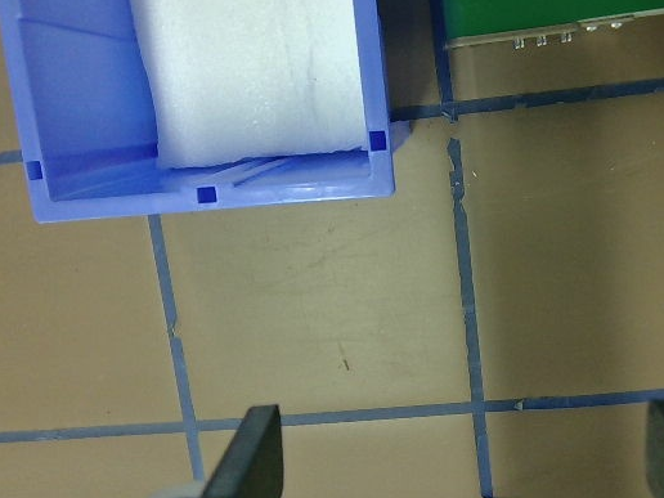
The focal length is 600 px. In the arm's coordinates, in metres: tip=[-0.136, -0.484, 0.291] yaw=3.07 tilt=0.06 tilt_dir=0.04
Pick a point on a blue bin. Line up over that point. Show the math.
Blue bin: at (84, 110)
Spot straight below the gripper: (454, 230)
Offset right in the picture ~ -0.221 m
Offset up in the picture ~ 0.095 m
Picture right, in the arm's axes = (cos(yaw), sin(yaw)) = (cos(3.07), sin(3.07)) = (-0.997, 0.072)
Picture up, in the arm's axes = (-sin(yaw), cos(yaw)) = (-0.072, -0.997)
Move = offset right * picture right + offset up * picture up = -0.221 * (-0.997, 0.072) + 0.095 * (-0.072, -0.997) = (0.213, -0.111) m
Goal = tip + move = (-0.136, -0.484) + (0.213, -0.111) = (0.077, -0.595) m
Distance to move = sqrt(0.213**2 + (-0.111)**2) = 0.240 m
Lined up already (within 0.02 m)? 0.240 >= 0.02, so no
